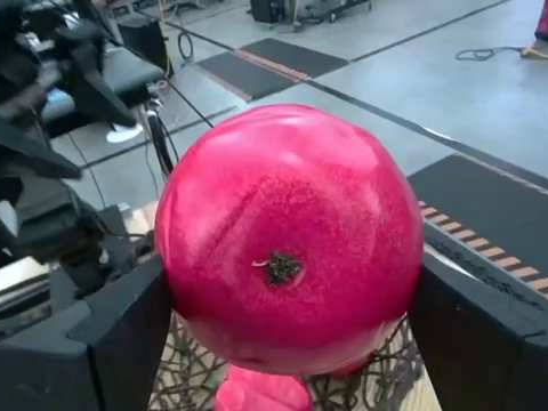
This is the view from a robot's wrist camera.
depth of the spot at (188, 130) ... 108.0 in.
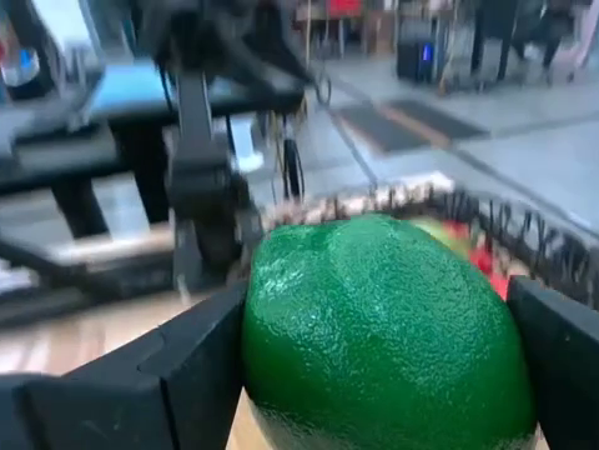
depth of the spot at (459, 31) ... 176.6 in.
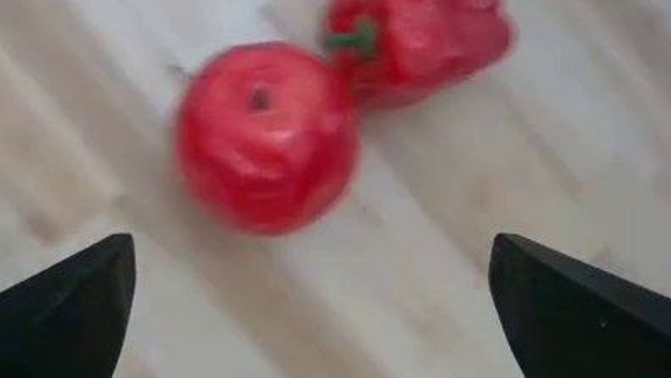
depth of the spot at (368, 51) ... 9.5 in.
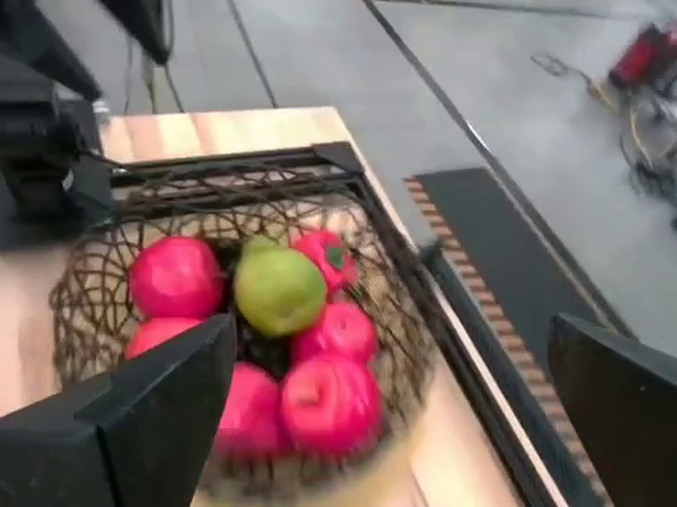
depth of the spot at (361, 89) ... 93.1 in.
